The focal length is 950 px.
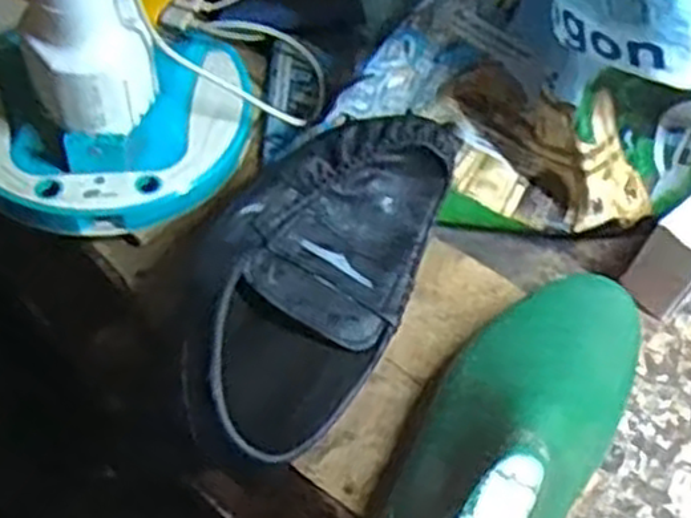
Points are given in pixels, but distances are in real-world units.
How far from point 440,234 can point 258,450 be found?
0.197 metres

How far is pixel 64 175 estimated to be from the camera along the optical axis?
1.793ft

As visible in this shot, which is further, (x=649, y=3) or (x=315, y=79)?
(x=315, y=79)

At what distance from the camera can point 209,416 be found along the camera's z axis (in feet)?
1.504

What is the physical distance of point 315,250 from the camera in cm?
54.5

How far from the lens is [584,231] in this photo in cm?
57.4

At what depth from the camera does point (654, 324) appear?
56.3 centimetres

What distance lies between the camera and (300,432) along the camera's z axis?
1.591ft

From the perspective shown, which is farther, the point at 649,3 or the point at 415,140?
the point at 415,140

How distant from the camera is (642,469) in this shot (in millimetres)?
508

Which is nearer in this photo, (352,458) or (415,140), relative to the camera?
(352,458)

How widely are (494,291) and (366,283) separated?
3.21 inches

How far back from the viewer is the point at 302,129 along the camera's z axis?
1.928 feet

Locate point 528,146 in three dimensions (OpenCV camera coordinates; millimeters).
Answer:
(114, -70, 587)

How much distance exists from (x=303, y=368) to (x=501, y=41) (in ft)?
0.759

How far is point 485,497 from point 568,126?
23.3 cm

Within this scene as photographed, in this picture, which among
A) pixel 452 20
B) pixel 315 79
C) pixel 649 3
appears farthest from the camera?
pixel 315 79

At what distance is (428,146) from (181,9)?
0.205 m

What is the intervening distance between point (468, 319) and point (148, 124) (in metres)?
0.223

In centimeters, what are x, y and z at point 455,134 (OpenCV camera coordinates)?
(6.9, -7.8, 59.3)

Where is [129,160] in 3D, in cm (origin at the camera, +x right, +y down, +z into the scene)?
(-12.7, -5.8, 56.1)

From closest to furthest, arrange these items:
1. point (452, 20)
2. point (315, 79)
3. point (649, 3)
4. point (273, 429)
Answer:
point (649, 3)
point (273, 429)
point (452, 20)
point (315, 79)

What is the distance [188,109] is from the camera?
0.595 meters
